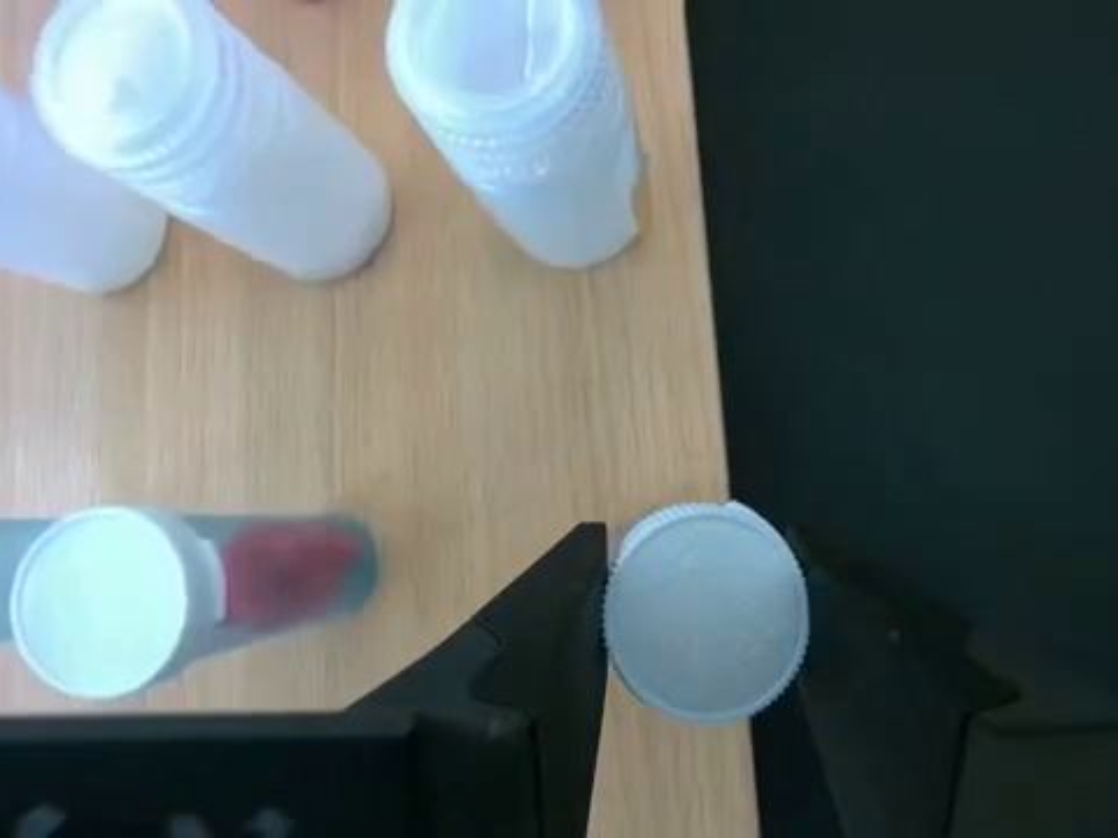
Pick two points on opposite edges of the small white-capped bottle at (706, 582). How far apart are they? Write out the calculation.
Physical span ≈ 2.6 cm
Opposite edges: (706, 503), (706, 725)
Apparent span = 725 - 503 = 222 px
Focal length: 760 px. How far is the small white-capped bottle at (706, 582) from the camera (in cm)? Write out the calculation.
Depth = focal length · physical span / apparent span = 760 · 2.6 / 222 = 8.9 cm
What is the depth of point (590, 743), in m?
0.085
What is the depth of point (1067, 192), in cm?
18.5
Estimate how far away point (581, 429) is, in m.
0.148
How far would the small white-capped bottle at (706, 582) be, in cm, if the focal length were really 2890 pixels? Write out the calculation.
Depth = focal length · physical span / apparent span = 2890 · 2.6 / 222 = 33.8 cm
